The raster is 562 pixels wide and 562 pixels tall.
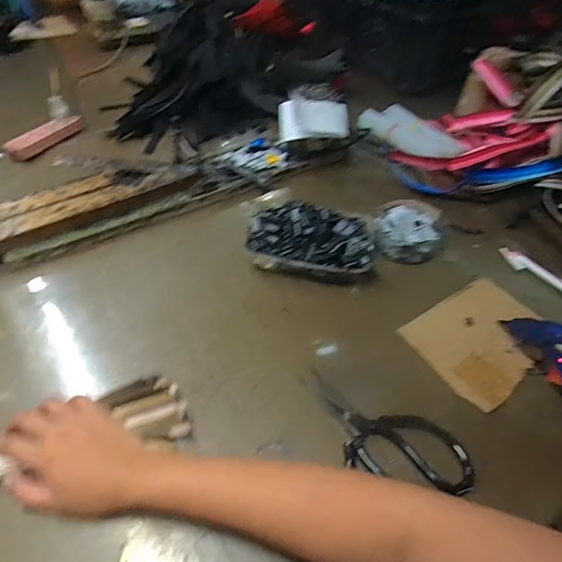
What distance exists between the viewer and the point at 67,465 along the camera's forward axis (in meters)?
0.355

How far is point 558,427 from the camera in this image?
452 mm

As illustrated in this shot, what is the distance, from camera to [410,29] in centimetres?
91.1

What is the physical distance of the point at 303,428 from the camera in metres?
0.422

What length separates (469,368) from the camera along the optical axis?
481 mm

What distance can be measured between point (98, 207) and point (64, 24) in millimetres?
1036

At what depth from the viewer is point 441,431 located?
1.372 feet

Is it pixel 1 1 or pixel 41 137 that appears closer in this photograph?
pixel 41 137

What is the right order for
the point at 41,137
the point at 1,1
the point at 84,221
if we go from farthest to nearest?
1. the point at 1,1
2. the point at 41,137
3. the point at 84,221

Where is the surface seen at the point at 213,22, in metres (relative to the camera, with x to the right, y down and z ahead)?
(-0.140, -0.537, 0.873)

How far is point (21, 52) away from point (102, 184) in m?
0.865

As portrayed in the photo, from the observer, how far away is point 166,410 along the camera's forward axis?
403mm

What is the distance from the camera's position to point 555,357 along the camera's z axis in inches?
17.36

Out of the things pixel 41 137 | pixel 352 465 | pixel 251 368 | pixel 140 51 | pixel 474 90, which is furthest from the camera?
pixel 140 51

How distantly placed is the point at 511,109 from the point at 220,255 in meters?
0.566

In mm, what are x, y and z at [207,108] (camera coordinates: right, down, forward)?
(-151, -356, 868)

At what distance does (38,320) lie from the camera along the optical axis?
1.592ft

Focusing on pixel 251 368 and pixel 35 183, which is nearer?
pixel 251 368

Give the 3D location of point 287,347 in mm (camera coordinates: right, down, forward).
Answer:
(8, 78, 500)

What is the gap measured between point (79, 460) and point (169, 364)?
0.453 feet

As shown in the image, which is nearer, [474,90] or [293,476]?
[293,476]

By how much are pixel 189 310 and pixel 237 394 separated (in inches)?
5.04

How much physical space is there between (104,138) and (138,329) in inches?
17.84
